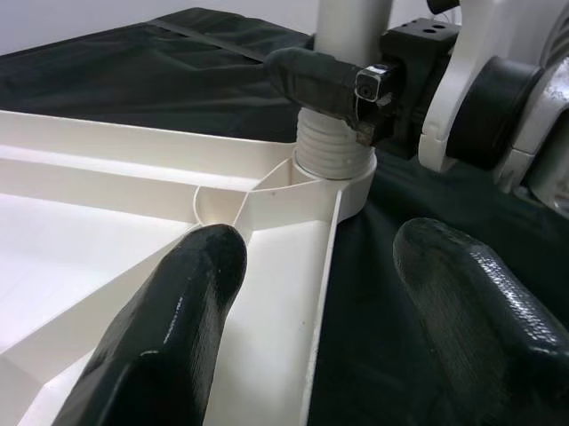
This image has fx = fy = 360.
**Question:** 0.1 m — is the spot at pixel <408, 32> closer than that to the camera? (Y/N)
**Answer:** N.

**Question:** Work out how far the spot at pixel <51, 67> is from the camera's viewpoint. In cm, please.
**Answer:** 47 cm.

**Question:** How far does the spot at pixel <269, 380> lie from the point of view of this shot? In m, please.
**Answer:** 0.17 m.

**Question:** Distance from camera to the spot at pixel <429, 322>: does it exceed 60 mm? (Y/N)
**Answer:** Y.

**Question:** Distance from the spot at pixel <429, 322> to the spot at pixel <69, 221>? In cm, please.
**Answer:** 26 cm.

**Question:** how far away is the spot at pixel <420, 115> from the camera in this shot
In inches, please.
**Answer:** 6 in.

